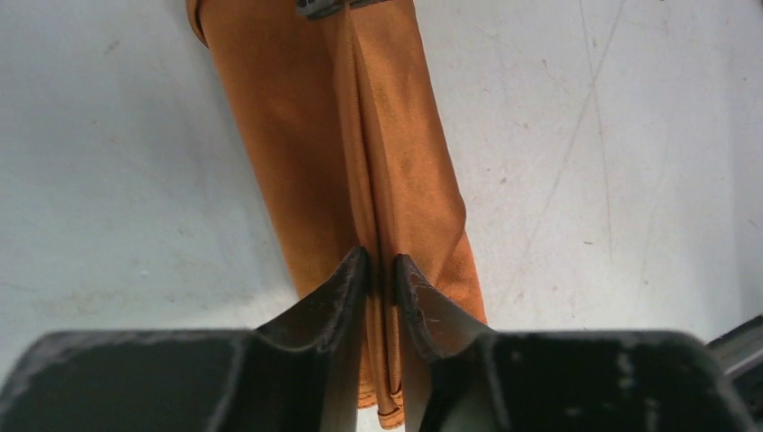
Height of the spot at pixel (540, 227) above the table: 0.000 m
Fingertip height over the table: 0.040 m
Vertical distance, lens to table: 0.177 m
